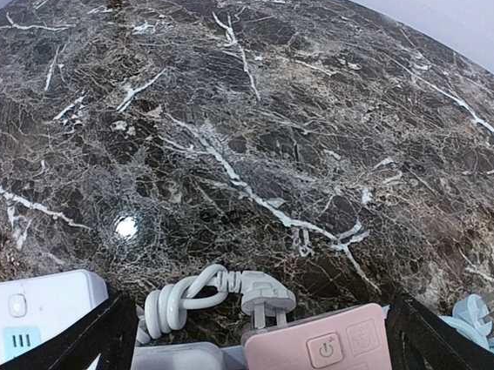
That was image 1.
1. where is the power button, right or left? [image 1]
right
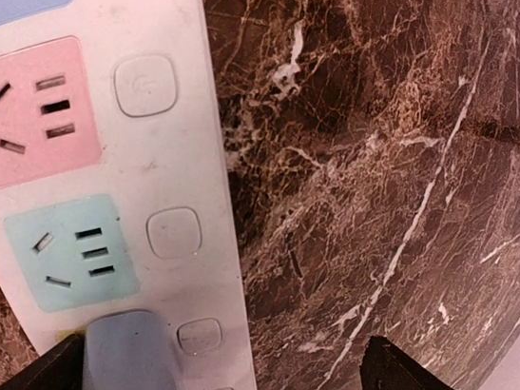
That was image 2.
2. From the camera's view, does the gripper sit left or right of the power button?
right
